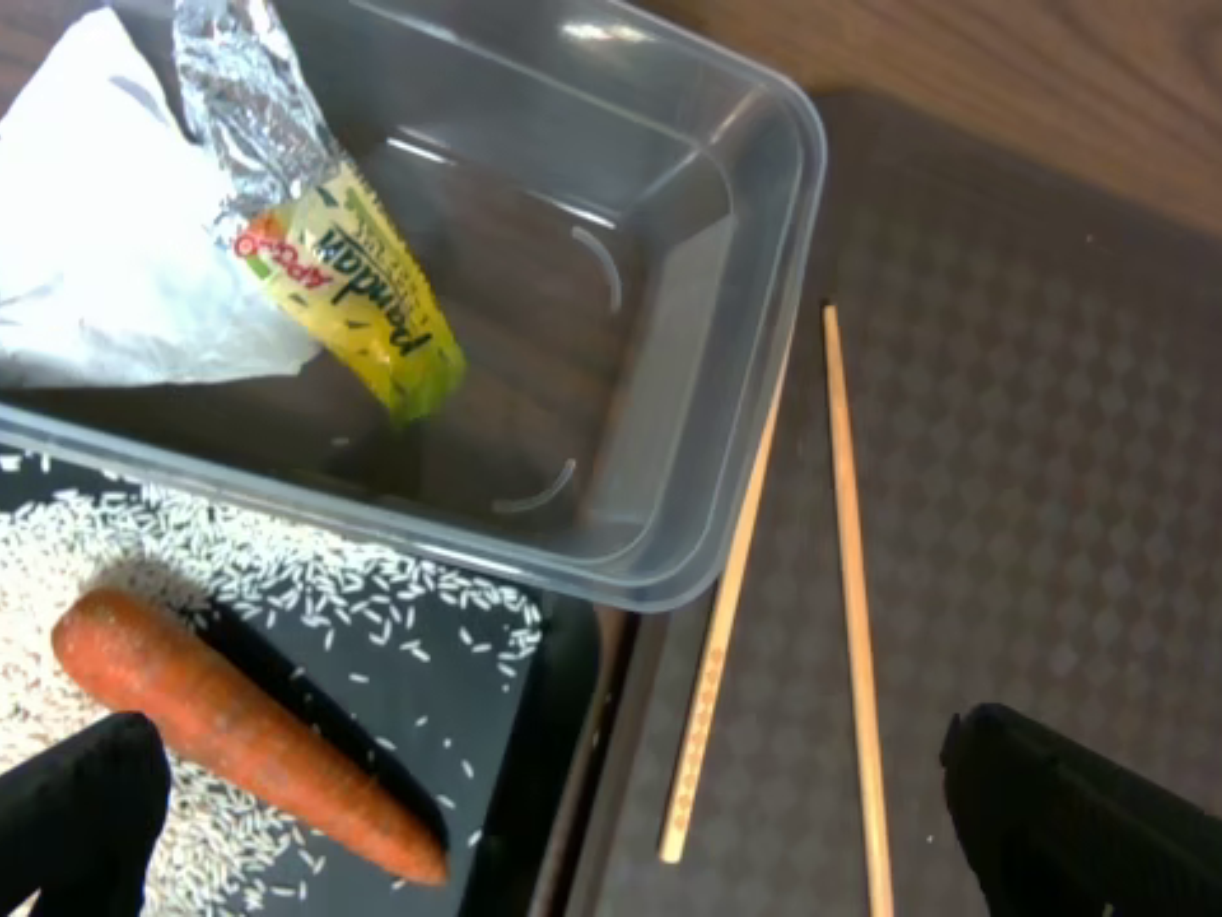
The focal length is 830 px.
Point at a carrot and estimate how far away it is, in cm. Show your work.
Pixel: (136, 661)
Edges: (67, 614), (443, 862)
Span in the image = √((443 - 67)² + (862 - 614)²) = 450 px
Actual span ≈ 13.1 cm
Depth = focal length · actual span / span in the image = 830 · 13.1 / 450 = 24.2 cm
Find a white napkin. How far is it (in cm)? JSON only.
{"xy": [29, 230], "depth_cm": 23.3}
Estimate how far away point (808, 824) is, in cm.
29.1
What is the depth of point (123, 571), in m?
0.246
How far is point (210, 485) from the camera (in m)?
0.175
